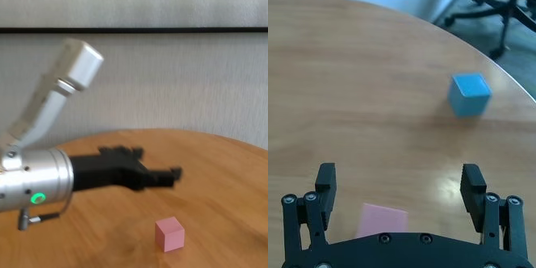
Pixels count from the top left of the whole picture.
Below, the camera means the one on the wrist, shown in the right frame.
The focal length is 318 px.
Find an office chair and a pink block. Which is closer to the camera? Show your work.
Office chair: pixel (510, 9), depth ≈ 168.9 cm
Pink block: pixel (383, 221), depth ≈ 20.7 cm
Depths: 20.7 < 168.9
Closer: pink block
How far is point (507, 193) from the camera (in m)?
0.261
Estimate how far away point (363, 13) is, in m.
0.450
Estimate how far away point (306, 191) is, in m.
0.253
